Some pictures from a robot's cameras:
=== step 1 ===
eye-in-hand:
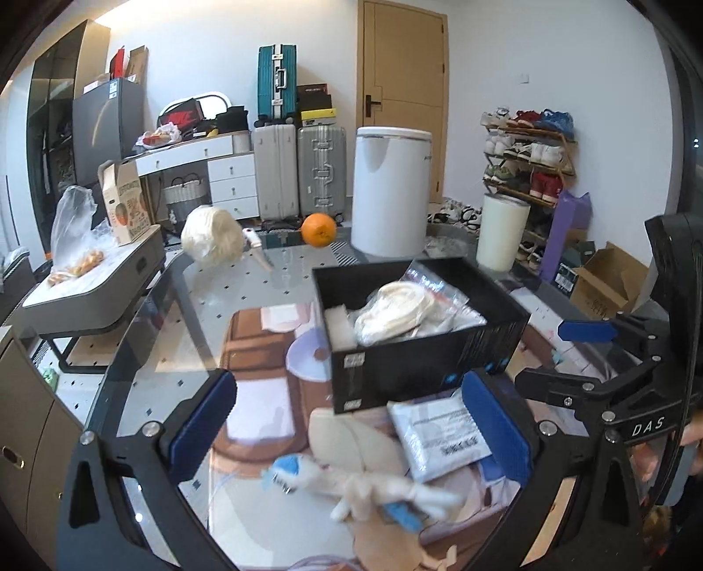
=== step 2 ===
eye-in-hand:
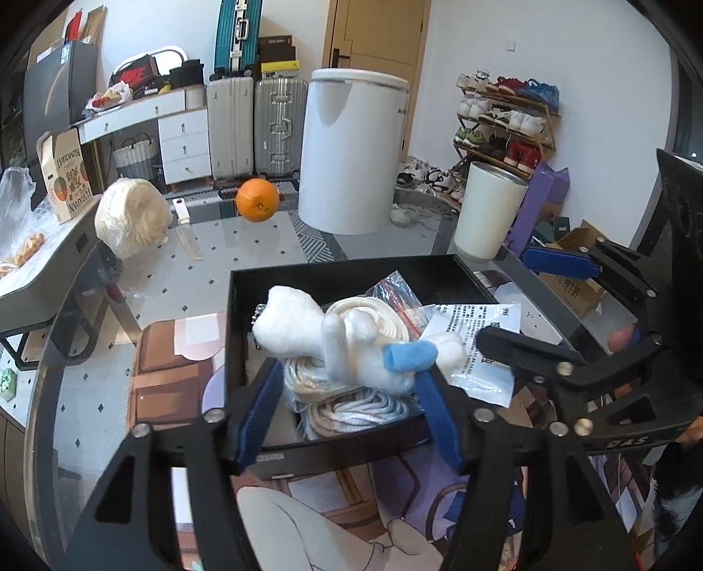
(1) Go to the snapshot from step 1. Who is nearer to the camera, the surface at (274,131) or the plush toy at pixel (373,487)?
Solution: The closer one is the plush toy at pixel (373,487).
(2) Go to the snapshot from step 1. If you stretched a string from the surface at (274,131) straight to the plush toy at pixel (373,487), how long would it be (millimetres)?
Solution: roughly 1907 mm
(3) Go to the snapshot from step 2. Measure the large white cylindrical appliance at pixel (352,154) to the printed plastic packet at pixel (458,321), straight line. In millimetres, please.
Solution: It comes to 241 mm.
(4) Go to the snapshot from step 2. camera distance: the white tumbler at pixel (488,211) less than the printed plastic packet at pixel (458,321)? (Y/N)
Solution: N
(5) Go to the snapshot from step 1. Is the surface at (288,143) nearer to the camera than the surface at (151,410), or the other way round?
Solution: That would be the surface at (151,410).
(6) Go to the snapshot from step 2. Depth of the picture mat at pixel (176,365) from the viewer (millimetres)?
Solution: I'd say 180 mm.
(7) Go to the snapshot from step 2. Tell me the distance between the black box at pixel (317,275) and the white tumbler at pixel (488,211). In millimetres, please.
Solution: Roughly 247 mm.
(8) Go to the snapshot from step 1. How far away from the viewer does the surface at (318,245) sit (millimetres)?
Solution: Its depth is about 472 mm.
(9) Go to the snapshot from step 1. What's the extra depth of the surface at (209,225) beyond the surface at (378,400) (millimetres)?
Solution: Around 188 mm, I think.
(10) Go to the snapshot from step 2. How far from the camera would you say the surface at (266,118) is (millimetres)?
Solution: It's roughly 1391 mm from the lens.
